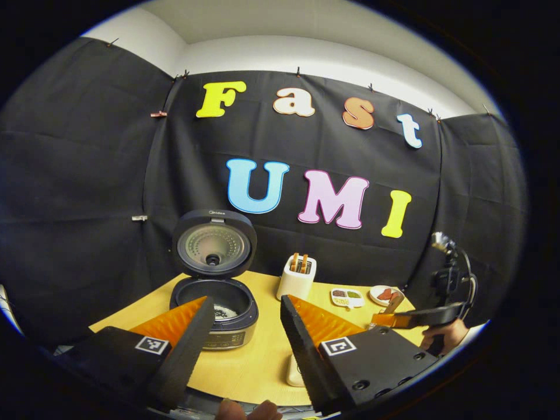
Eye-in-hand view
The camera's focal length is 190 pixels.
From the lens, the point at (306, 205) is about 0.989 m away.
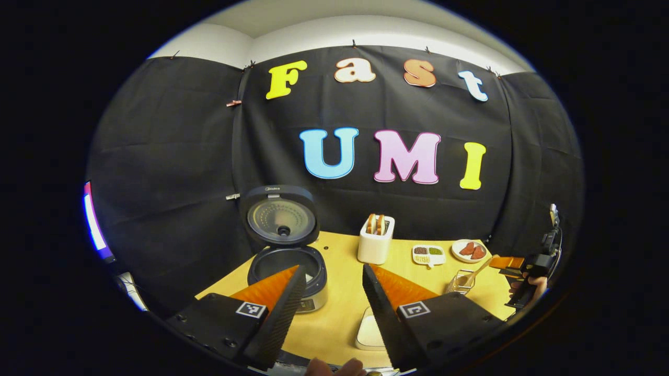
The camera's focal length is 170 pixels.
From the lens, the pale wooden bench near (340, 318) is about 0.364 m away.
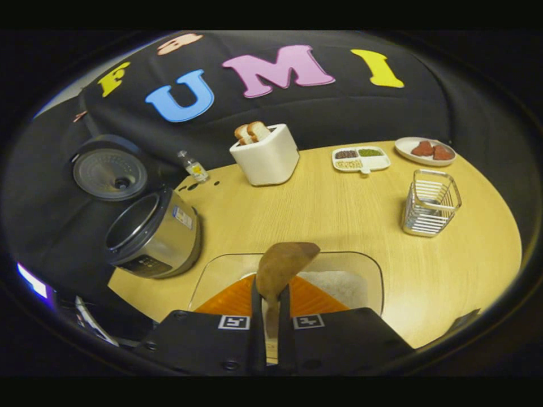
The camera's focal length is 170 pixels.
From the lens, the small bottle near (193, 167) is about 0.636 m away.
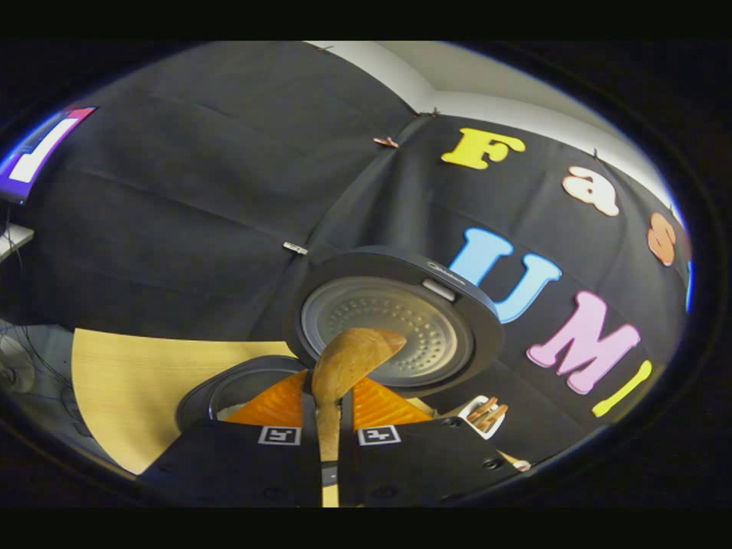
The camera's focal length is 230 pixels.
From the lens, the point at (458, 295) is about 0.169 m away.
